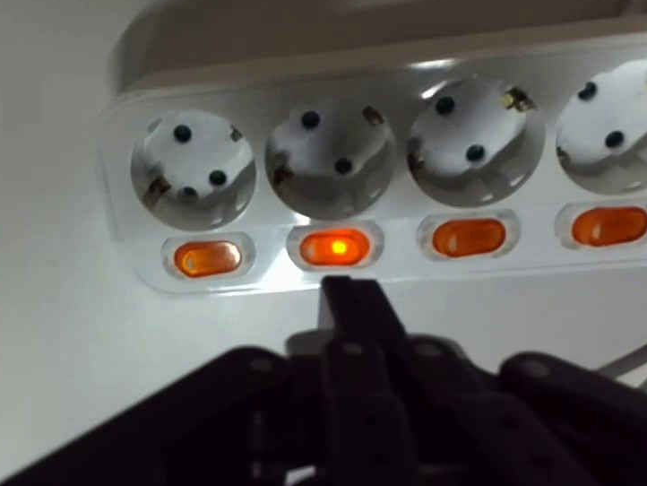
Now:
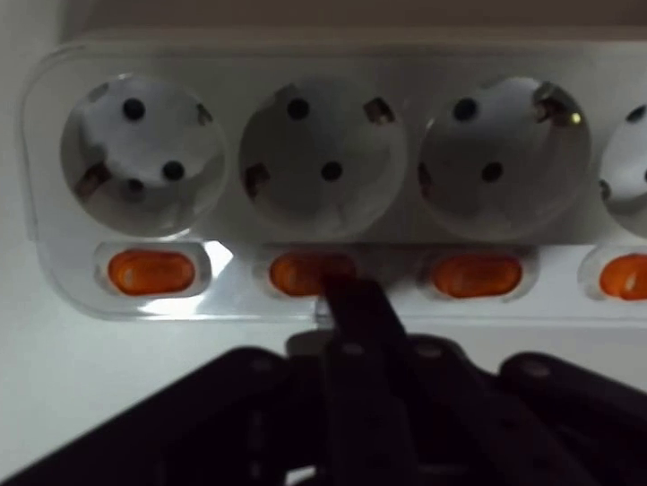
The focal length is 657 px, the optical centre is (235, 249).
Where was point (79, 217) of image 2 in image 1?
[148, 221]
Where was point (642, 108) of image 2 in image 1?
[591, 88]
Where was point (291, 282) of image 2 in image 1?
[318, 256]
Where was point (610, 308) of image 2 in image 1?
[584, 255]
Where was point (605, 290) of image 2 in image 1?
[577, 240]
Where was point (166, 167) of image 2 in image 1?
[211, 175]
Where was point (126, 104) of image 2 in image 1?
[176, 130]
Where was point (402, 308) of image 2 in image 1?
[410, 270]
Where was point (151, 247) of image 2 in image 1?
[206, 238]
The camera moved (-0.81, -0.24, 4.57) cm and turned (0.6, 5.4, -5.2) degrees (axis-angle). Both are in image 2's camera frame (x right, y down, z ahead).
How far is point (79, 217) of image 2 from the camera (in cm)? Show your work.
Match in image 1: (148, 221)
Lens distortion: small
Without the rotation = (148, 221) rotated by (-0.6, -5.4, 5.2) degrees = (87, 217)
Shift in x = 87 - 79 = 8 px, too small to triangulate
Estimated depth ≈ 16.2 cm
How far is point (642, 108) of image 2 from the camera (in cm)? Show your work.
Match in image 1: (591, 88)
Lens distortion: small
Without the rotation = (591, 88) rotated by (-0.6, -5.4, 5.2) degrees = (526, 131)
Shift in x = 526 - 642 = -116 px
Pixels from centre = 526 - 235 = 291 px
Depth = (focal length × move right - pixels from centre × move ahead) / shift = (657 × (-0.81) - 291 × 4.57) / (-116) = (-532.17 - 1329.87) / (-116) = -1862.04 / (-116) = 16.1 cm
